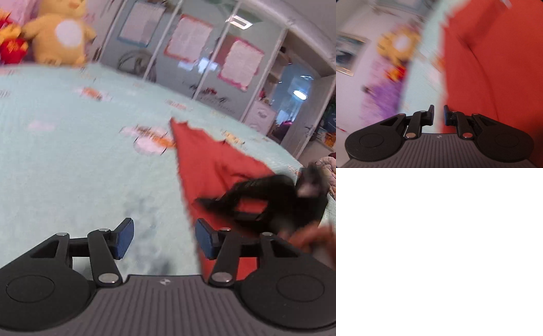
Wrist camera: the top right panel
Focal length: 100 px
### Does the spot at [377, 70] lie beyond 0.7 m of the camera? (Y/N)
Y

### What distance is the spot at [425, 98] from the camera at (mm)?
320 mm

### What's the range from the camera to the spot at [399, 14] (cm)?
163.3 cm

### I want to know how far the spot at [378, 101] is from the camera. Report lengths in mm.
975 mm

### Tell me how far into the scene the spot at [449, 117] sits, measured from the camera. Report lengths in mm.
92 mm

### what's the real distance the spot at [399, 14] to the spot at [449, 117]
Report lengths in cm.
245.9 cm

